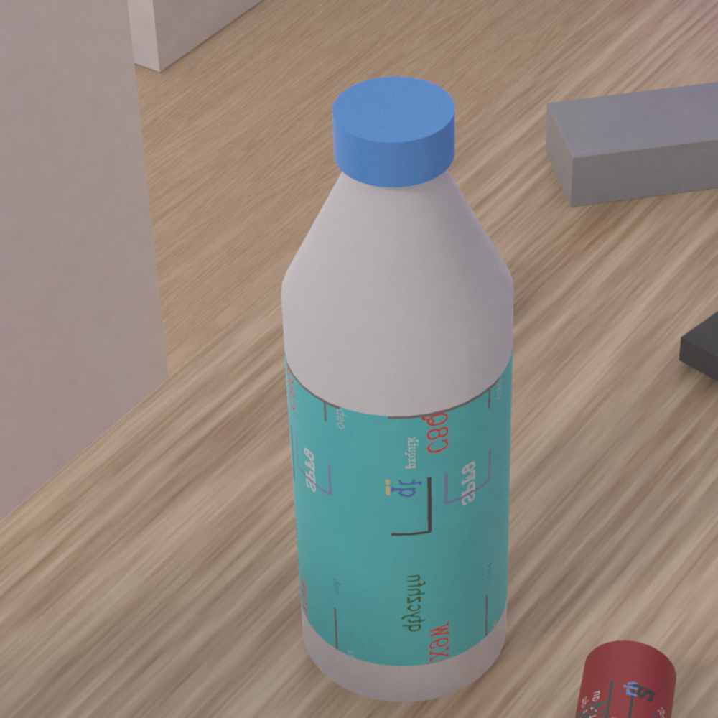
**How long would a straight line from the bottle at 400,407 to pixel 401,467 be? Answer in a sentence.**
I get 2.0 centimeters.

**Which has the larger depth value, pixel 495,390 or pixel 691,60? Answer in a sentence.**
Pixel 691,60 is more distant.

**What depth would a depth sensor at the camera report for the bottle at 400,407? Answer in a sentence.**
The depth is 54.2 centimeters.

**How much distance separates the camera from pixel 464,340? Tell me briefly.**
About 53.6 centimeters.

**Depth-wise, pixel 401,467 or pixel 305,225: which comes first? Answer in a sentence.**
That's pixel 401,467.

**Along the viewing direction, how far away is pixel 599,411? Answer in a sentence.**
I'd say 70.9 centimeters.

